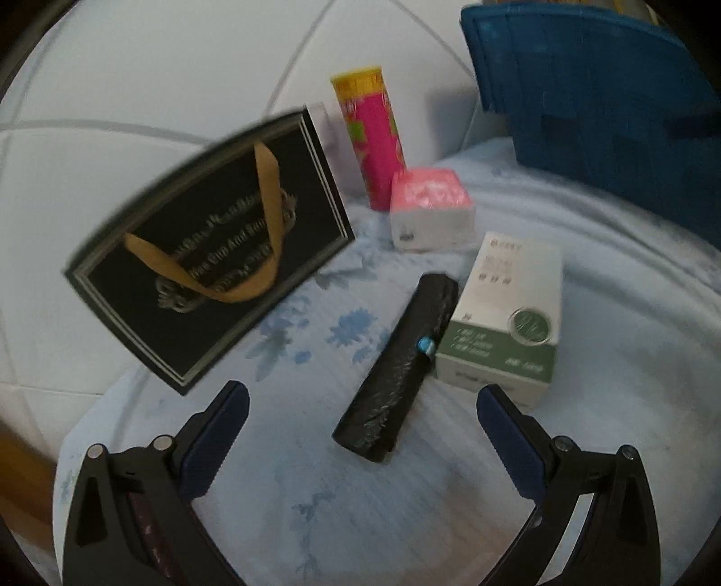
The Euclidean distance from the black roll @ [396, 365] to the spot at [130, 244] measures 22 centimeters.
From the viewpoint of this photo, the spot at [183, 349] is 23 centimeters away.
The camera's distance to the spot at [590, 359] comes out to 15 centimeters.
